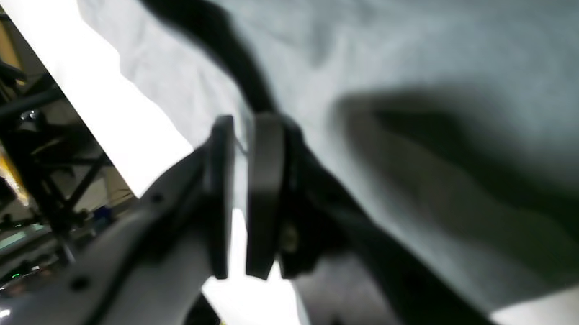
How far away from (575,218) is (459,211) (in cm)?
2.6

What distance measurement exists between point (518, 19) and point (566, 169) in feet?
0.109

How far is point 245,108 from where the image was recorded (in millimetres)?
158

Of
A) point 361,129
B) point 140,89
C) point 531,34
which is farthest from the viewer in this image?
point 140,89

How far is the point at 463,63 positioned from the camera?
94 mm

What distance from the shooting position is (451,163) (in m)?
0.107

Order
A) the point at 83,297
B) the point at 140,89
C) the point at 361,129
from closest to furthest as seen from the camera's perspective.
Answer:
the point at 83,297 < the point at 361,129 < the point at 140,89

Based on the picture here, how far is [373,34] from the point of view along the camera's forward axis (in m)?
0.105

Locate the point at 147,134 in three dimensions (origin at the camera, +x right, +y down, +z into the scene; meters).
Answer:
(-0.108, -0.021, 0.288)

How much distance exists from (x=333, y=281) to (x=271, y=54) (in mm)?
85

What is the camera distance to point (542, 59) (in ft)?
0.272

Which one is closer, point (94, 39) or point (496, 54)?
point (496, 54)

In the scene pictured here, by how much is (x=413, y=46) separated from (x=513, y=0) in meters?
0.024

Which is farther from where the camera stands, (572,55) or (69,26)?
(69,26)

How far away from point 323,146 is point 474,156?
5.1 cm

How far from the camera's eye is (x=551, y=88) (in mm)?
84

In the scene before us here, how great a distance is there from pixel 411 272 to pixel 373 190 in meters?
0.065

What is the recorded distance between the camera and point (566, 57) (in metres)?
0.080

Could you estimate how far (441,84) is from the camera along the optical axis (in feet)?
0.327

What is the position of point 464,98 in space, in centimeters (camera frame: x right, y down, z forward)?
(4.1, -1.5, 9.7)

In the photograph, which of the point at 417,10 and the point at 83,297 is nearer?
the point at 83,297

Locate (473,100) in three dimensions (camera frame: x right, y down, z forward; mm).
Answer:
(43, -15, 96)

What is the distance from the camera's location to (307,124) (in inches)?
5.62
